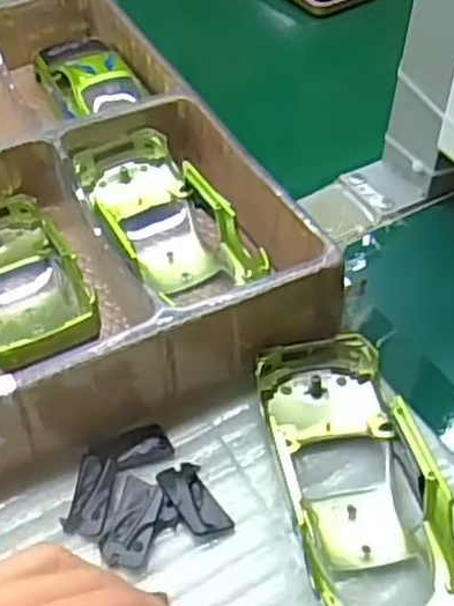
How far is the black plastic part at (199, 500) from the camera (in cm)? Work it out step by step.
Edges: (172, 466), (215, 536)
Real size ≈ 3.3 cm
Apparent size = sqrt((215 - 172)^2 + (536 - 466)^2) = 82 px
Focal length ≈ 770 px
Distance from the camera = focal length * real size / apparent size = 770 * 3.3 / 82 = 31.0 cm
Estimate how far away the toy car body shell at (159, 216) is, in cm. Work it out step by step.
Edges: (127, 134), (240, 285)
Real size ≈ 9.6 cm
Apparent size = sqrt((240 - 127)^2 + (285 - 134)^2) = 189 px
Distance from the camera = focal length * real size / apparent size = 770 * 9.6 / 189 = 39.1 cm
